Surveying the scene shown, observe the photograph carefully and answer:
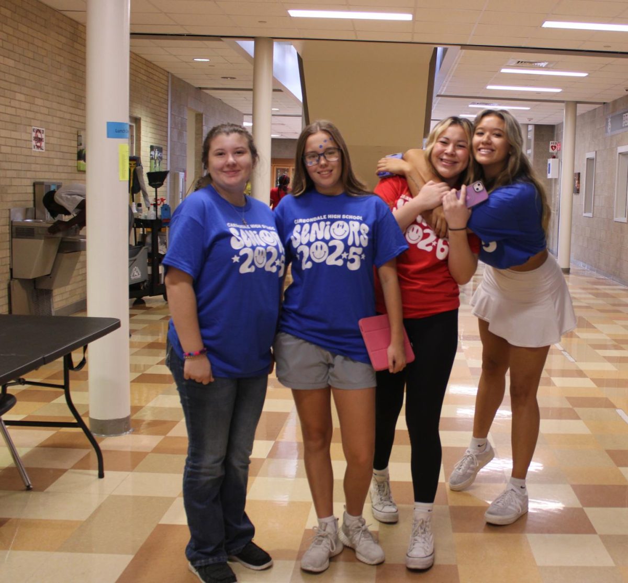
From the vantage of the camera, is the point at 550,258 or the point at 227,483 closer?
the point at 227,483

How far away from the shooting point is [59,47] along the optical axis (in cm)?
764

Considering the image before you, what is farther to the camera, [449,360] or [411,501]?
[411,501]

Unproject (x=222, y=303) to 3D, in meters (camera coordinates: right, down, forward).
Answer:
(-0.28, 0.04, 2.20)

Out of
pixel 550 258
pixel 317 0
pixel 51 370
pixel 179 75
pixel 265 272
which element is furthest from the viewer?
pixel 179 75

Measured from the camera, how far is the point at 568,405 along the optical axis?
4.60m

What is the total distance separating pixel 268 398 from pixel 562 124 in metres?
16.2

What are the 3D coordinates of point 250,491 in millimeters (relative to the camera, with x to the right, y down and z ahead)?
(-283, 898, 3174)

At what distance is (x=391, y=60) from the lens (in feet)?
31.6

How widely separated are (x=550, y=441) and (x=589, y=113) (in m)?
12.9

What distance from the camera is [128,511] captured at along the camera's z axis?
2.96 metres

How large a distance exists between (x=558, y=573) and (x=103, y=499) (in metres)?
1.87

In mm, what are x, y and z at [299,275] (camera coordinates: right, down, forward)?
(-50, -55, 2355)

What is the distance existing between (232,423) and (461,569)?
3.24 ft

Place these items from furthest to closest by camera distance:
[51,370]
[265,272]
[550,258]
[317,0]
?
[317,0]
[51,370]
[550,258]
[265,272]

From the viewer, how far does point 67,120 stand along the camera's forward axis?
7836 mm

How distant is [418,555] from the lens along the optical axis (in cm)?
250

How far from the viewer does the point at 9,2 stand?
258 inches

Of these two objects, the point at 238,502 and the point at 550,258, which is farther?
the point at 550,258

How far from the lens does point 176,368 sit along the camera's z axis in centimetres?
227

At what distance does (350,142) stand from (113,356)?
24.0 feet

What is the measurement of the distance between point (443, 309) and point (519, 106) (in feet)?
45.5

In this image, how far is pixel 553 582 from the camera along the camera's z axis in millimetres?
2453
